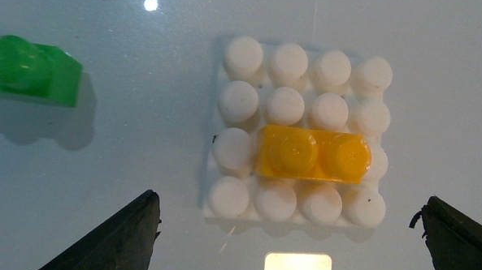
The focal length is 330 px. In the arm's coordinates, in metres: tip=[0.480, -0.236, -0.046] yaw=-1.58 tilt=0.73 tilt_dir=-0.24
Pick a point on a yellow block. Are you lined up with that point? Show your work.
Yellow block: at (314, 154)
Spot straight below the gripper: (234, 200)
Error right in the picture: about 0.040 m
Error up in the picture: about 0.027 m
Picture right, in the arm's axes = (cos(yaw), sin(yaw)) = (cos(-1.58), sin(-1.58)) = (-0.009, -1.000)
Picture up, in the arm's axes = (-sin(yaw), cos(yaw)) = (1.000, -0.009)
Move = error right * picture right + error up * picture up = 0.040 * (-0.009, -1.000) + 0.027 * (1.000, -0.009) = (0.027, -0.040) m
Goal = tip + move = (0.480, -0.236) + (0.027, -0.040) = (0.507, -0.276) m
Distance to move = sqrt(0.027^2 + (-0.040)^2) = 0.048 m
Lined up (within 0.02 m)? 0.048 >= 0.02, so no
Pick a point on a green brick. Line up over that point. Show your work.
Green brick: at (38, 71)
Spot straight below the gripper: (234, 200)
Error right in the picture: about -0.113 m
Error up in the picture: about 0.067 m
Picture right, in the arm's axes = (cos(yaw), sin(yaw)) = (cos(-1.58), sin(-1.58)) = (-0.009, -1.000)
Picture up, in the arm's axes = (-sin(yaw), cos(yaw)) = (1.000, -0.009)
Move = error right * picture right + error up * picture up = -0.113 * (-0.009, -1.000) + 0.067 * (1.000, -0.009) = (0.068, 0.112) m
Goal = tip + move = (0.480, -0.236) + (0.068, 0.112) = (0.548, -0.124) m
Distance to move = sqrt(0.068^2 + 0.112^2) = 0.131 m
Lined up before the move (within 0.02 m)? 0.131 >= 0.02, so no
